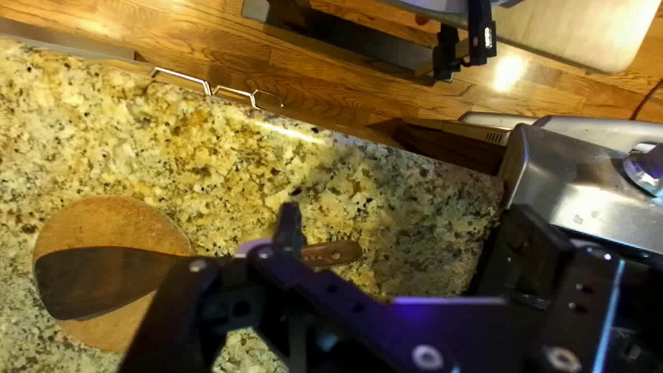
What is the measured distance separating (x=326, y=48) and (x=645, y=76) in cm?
109.1

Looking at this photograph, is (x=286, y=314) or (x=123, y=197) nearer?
(x=286, y=314)

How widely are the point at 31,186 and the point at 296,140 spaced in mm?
281

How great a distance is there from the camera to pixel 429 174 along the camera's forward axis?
0.387m

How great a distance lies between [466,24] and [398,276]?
282mm

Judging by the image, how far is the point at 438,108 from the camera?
4.318 feet

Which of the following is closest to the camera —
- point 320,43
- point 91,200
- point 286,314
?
point 286,314

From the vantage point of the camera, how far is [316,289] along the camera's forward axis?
0.298ft

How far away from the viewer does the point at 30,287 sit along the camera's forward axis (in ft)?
1.375

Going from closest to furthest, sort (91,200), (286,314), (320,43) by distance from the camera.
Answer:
(286,314), (91,200), (320,43)

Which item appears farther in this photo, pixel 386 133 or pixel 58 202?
pixel 386 133

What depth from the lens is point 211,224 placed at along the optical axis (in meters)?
0.401

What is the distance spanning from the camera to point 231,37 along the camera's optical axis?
1271 mm

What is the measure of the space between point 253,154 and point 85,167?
0.569 feet

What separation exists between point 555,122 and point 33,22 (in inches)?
63.00

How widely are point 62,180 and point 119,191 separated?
0.060 meters

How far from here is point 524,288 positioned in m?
0.386

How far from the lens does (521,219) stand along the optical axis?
0.147 m

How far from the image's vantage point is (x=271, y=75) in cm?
129.7

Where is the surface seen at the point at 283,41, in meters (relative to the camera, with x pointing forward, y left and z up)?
(1.269, 0.170, 0.488)

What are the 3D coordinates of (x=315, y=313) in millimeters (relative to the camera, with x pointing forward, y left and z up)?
(87, 4, -29)

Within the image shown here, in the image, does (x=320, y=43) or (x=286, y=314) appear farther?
(x=320, y=43)

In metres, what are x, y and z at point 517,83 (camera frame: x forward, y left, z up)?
(1.299, -0.625, 0.356)
